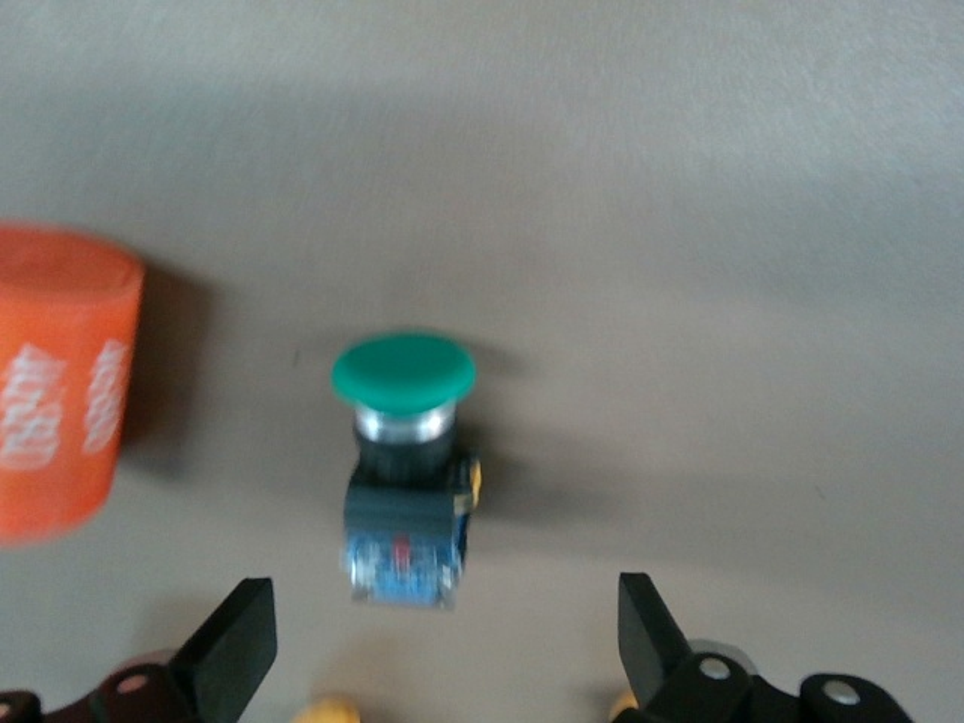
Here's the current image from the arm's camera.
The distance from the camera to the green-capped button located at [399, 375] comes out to 15.9 cm.
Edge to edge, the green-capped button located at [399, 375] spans 3.9 cm.
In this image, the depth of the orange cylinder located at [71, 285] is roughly 15.2 cm.
